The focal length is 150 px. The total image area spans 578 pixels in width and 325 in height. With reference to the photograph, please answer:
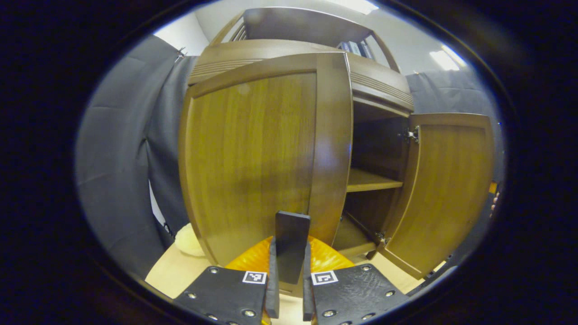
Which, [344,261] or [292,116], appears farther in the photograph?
[292,116]

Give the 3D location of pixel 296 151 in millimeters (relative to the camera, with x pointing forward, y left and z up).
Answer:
(105, -6, 11)

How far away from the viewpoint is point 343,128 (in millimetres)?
92

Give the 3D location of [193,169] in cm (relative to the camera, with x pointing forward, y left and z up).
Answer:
(13.5, 10.4, -0.7)

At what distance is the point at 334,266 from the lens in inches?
2.47

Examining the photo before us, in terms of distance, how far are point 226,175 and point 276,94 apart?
0.09 m

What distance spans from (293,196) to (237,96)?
10.9 centimetres

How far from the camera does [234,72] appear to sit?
10.7 centimetres

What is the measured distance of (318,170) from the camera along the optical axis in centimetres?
10.2

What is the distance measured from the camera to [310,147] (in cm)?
10.2

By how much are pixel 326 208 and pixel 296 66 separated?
0.13 metres

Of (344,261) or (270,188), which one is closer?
(344,261)

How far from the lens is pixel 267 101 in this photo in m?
0.10

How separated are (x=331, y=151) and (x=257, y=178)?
0.06 metres

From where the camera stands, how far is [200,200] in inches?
5.59

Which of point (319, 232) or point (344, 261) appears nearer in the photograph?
point (344, 261)

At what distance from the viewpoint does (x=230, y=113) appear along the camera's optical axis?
4.51 inches

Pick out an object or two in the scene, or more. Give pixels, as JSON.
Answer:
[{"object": "wooden shelf", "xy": [372, 181]}, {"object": "dark upright handle", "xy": [292, 246]}, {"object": "shoe cabinet", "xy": [307, 50]}, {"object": "black cloth wall", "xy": [122, 171]}]
